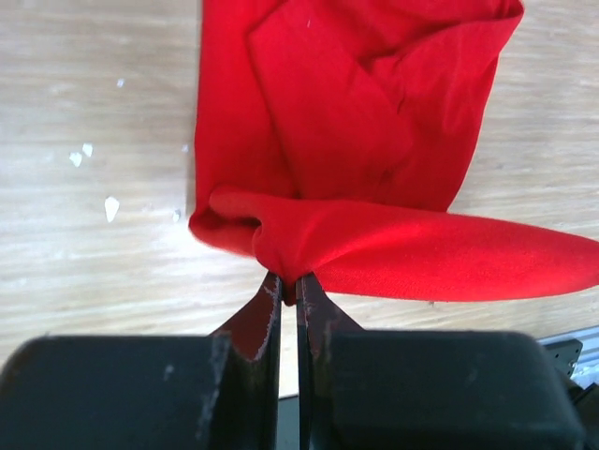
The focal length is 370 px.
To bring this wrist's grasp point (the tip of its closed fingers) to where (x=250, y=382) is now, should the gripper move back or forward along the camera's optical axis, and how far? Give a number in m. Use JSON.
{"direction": "back", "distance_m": 0.101}

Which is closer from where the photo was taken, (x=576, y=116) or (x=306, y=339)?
(x=306, y=339)

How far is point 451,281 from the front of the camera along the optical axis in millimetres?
176

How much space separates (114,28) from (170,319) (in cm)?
22.6

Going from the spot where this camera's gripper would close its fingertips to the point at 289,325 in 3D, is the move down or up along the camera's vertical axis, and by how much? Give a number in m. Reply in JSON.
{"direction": "down", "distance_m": 0.079}

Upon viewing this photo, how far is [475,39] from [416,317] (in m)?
0.282

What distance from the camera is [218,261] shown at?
316 millimetres

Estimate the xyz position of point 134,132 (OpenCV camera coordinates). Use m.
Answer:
(-0.118, -0.067, 0.260)

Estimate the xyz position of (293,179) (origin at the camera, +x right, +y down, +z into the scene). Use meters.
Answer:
(-0.006, -0.039, 0.301)

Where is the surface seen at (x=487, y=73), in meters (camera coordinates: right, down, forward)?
(0.164, -0.135, 0.319)

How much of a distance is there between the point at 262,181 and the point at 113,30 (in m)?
0.142

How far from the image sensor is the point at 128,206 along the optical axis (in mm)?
277

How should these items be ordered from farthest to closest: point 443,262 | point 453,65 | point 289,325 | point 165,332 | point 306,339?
1. point 289,325
2. point 165,332
3. point 453,65
4. point 443,262
5. point 306,339

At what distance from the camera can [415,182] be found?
32.8 cm

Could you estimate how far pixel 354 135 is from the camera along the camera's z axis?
0.297 meters

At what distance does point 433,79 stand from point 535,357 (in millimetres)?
312

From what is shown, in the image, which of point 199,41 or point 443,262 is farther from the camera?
point 199,41

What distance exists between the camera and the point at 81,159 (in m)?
0.255

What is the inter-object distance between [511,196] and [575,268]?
226mm

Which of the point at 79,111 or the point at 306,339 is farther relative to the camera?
the point at 79,111

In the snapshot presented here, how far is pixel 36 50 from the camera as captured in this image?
227 millimetres

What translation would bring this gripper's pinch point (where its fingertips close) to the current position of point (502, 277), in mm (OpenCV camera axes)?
(104, 7, 33)

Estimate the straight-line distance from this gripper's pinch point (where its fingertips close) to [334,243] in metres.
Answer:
0.023

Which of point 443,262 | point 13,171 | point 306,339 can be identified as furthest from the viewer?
point 13,171

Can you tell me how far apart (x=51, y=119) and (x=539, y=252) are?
1.004 feet

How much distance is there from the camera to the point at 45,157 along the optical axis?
0.814ft

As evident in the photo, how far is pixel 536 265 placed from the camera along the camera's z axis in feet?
0.612
